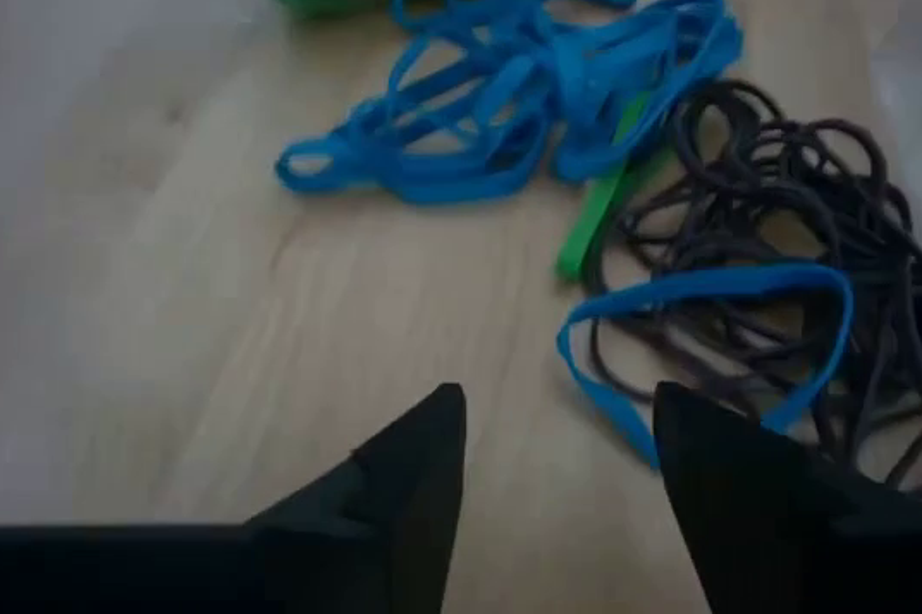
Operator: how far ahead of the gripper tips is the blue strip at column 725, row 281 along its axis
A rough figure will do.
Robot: Still 0.04 m.
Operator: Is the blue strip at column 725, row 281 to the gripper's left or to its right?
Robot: Pretty sure it's right.
